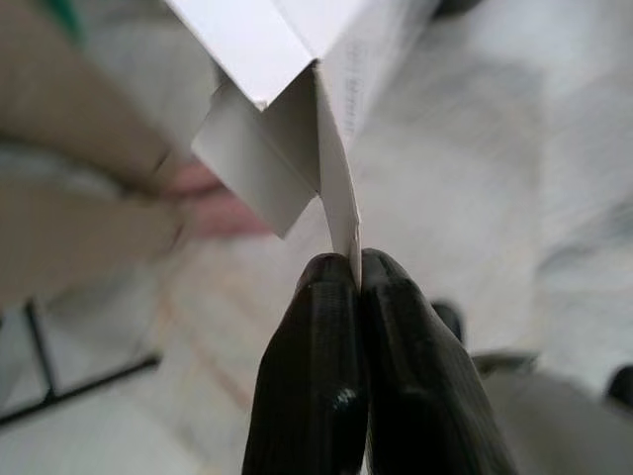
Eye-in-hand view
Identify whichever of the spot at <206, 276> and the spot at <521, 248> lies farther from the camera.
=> The farther one is the spot at <206, 276>.
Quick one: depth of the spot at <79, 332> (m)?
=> Close to 0.854 metres.
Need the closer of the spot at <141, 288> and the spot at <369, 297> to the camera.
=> The spot at <369, 297>.
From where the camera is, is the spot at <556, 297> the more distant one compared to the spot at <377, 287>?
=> yep
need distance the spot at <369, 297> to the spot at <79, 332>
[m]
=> Around 0.956 metres.
